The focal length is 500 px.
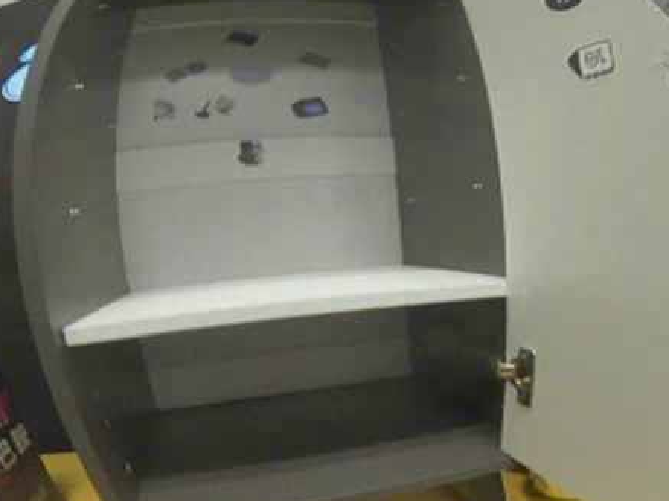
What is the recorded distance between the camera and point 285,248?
705 millimetres

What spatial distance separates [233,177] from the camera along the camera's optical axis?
68.6cm

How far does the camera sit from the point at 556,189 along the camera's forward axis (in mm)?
401

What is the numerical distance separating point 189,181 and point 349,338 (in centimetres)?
35.6

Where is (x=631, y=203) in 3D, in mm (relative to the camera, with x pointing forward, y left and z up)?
(324, -214, 54)

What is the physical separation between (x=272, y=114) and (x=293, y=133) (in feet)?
0.146

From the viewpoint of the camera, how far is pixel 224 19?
686mm

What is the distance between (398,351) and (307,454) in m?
0.294

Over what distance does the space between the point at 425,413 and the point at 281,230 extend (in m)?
0.354

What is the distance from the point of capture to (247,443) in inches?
22.05

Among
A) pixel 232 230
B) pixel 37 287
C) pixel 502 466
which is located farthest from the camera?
pixel 232 230

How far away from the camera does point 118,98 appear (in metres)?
0.636

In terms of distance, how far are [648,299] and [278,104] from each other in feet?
1.875

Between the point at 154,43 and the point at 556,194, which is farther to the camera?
the point at 154,43

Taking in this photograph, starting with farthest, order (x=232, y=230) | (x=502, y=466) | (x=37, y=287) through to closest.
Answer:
(x=232, y=230)
(x=502, y=466)
(x=37, y=287)

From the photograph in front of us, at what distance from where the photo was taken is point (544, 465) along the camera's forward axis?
421 mm

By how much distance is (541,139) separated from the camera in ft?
1.352

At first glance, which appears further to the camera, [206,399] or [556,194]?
[206,399]

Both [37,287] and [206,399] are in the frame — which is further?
[206,399]

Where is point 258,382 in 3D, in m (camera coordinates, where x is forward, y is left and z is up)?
(0.714, 0.116, -0.222)

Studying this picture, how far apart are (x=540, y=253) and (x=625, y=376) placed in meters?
0.151

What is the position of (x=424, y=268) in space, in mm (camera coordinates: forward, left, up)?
(668, -120, -26)

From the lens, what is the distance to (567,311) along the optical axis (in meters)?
0.399
